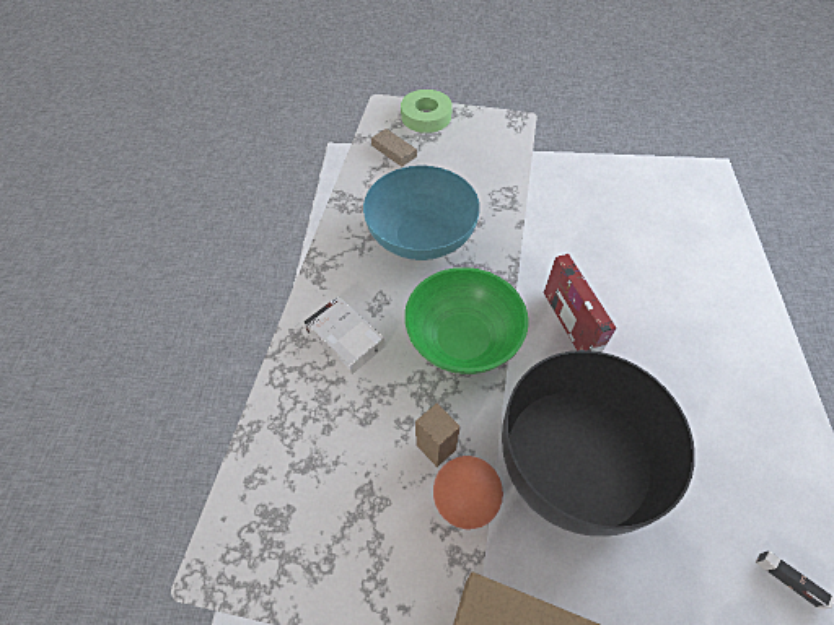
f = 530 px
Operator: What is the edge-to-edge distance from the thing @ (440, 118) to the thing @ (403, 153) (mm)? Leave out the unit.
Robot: 34
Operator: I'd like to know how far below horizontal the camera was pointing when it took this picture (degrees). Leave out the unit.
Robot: 57
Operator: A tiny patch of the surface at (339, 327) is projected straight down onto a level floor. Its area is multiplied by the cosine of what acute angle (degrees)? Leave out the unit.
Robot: 0
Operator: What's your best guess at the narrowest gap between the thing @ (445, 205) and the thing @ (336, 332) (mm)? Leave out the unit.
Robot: 72
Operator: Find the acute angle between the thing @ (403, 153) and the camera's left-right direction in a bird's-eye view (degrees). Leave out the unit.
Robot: 46
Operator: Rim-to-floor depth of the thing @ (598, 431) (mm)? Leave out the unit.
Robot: 63
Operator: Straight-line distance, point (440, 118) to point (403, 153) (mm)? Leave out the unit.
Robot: 83
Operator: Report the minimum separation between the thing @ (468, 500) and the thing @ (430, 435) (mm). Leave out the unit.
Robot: 9
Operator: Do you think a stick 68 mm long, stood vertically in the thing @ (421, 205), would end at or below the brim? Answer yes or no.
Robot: No.
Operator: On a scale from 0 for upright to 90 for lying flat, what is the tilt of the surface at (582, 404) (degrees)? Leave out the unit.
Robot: 89
